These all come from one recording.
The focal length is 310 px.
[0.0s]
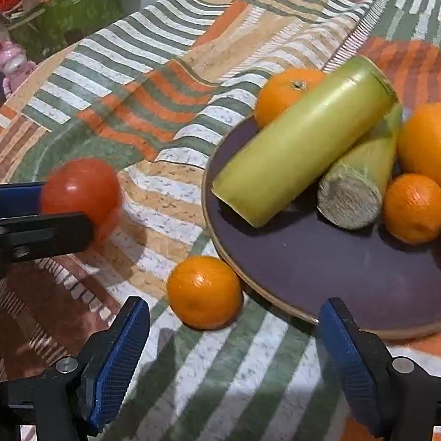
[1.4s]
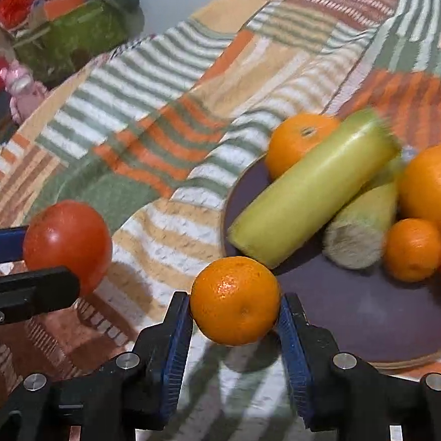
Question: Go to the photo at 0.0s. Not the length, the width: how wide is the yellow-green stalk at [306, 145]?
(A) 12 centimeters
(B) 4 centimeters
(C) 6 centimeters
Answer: B

